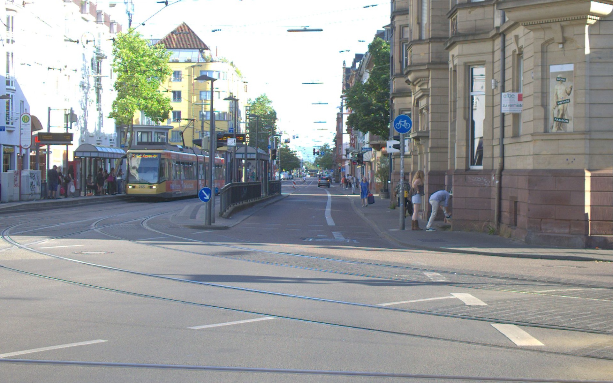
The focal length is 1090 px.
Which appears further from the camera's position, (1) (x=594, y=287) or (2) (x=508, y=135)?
(2) (x=508, y=135)

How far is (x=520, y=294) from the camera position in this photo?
14.5m

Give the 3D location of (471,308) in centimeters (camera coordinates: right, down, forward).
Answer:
(192, 138, 1259)

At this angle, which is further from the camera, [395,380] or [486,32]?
[486,32]

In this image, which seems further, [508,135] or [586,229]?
[508,135]

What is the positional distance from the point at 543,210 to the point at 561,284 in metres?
9.04

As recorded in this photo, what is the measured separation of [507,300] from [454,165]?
1004 inches

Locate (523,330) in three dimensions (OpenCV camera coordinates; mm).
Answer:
(2200, 1422, 10979)

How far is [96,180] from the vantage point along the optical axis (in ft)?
207

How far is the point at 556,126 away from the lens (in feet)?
81.0

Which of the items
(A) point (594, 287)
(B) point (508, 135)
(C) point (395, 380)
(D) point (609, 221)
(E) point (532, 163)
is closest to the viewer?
(C) point (395, 380)

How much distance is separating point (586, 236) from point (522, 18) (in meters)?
5.10

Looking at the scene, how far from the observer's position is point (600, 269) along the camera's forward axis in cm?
1909

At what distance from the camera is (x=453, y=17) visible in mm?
38630

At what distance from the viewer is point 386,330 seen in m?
10.9

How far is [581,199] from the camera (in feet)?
78.6

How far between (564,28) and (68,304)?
50.5 feet

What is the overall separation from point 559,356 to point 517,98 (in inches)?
739

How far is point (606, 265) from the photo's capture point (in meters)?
20.2

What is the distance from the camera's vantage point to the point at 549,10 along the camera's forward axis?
24190 mm

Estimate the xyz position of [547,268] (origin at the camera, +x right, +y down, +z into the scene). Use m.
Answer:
(4.15, 1.38, 18.68)

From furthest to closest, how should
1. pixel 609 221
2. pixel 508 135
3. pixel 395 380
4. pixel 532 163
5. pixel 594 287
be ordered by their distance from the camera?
pixel 508 135, pixel 532 163, pixel 609 221, pixel 594 287, pixel 395 380

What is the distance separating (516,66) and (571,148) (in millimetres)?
5151
